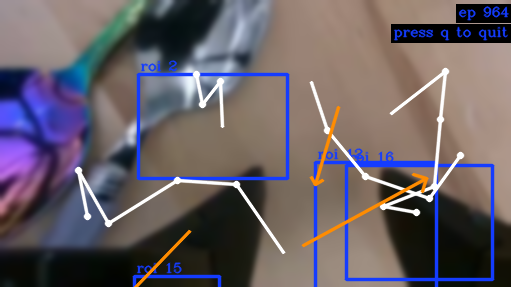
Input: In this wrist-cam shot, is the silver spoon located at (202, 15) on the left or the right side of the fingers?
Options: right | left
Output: left
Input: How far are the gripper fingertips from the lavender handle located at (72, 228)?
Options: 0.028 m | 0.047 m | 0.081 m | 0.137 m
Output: 0.081 m
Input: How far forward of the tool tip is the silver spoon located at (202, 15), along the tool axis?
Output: 0.012 m.
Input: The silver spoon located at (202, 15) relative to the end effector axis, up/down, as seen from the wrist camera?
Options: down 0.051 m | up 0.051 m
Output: up 0.051 m
